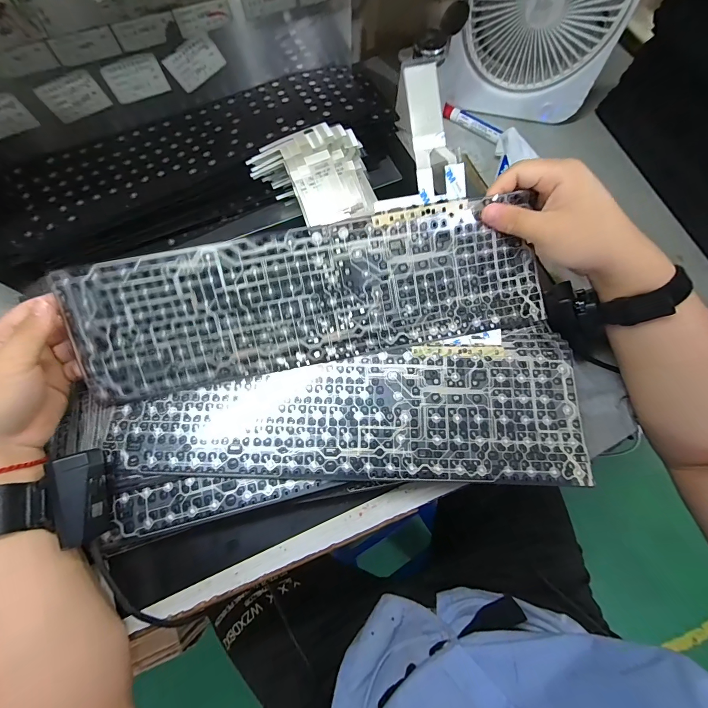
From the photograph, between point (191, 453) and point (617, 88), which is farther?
point (617, 88)

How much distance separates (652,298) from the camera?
271mm

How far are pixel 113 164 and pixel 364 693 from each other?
713 mm

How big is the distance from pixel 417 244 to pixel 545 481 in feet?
0.77

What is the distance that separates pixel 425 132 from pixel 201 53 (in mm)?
305

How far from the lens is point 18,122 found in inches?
14.86

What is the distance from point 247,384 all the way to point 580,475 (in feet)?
0.99

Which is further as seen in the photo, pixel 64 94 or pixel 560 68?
pixel 560 68

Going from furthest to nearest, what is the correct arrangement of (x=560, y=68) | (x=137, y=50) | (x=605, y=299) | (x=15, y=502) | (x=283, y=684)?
(x=283, y=684)
(x=560, y=68)
(x=137, y=50)
(x=605, y=299)
(x=15, y=502)

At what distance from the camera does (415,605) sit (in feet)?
1.47

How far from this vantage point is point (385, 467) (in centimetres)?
29.3

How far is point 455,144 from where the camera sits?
479mm

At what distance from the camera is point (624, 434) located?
0.33 meters

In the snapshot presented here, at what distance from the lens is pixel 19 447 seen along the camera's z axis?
10.66 inches

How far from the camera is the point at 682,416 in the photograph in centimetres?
31.0

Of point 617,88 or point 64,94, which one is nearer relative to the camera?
point 64,94

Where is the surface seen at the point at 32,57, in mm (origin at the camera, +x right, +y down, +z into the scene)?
(-321, -296, 336)

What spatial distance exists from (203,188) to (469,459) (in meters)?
0.41

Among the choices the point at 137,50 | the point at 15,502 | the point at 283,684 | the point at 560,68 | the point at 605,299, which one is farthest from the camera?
the point at 283,684

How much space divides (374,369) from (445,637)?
13.36 inches

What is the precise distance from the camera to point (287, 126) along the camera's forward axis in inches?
15.18

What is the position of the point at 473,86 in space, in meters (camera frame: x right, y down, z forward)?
(0.165, -0.370, 0.464)

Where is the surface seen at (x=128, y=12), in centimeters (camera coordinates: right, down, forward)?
(-14.8, -22.4, 22.1)
